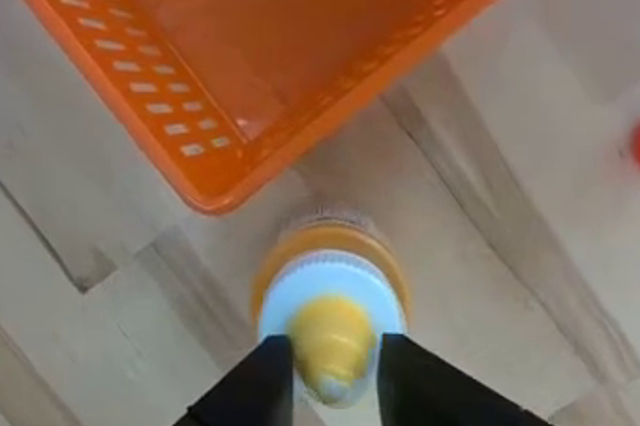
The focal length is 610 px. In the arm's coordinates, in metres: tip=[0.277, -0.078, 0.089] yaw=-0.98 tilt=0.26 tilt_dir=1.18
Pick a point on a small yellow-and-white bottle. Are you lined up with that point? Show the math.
Small yellow-and-white bottle: at (333, 291)
Going straight down, the gripper lands at: (350, 369)
Offset right in the image ≈ -0.004 m
Offset up in the image ≈ 0.014 m
Image right, in the arm's axes = (cos(yaw), sin(yaw)) = (cos(-0.98), sin(-0.98)) = (0.557, -0.830)
Image up, in the arm's axes = (-sin(yaw), cos(yaw)) = (0.830, 0.557)
Move = offset right × image right + offset up × image up = -0.004 × (0.557, -0.830) + 0.014 × (0.830, 0.557) = (0.009, 0.011) m
Goal = tip + move = (0.277, -0.078) + (0.009, 0.011) = (0.286, -0.067) m
Distance to move = √(0.009² + 0.011²) = 0.014 m
Lined up (within 0.02 m)? 0.014 < 0.02, so yes
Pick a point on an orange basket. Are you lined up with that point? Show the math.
Orange basket: at (237, 32)
Going straight down, the gripper lands at: (350, 369)
Offset right in the image ≈ -0.043 m
Offset up in the image ≈ 0.079 m
Image right, in the arm's axes = (cos(yaw), sin(yaw)) = (cos(-0.98), sin(-0.98)) = (0.557, -0.830)
Image up, in the arm's axes = (-sin(yaw), cos(yaw)) = (0.830, 0.557)
Move = offset right × image right + offset up × image up = -0.043 × (0.557, -0.830) + 0.079 × (0.830, 0.557) = (0.042, 0.080) m
Goal = tip + move = (0.277, -0.078) + (0.042, 0.080) = (0.319, 0.002) m
Distance to move = √(0.042² + 0.080²) = 0.090 m
Lined up (within 0.02 m)? 0.090 ≥ 0.02, so no
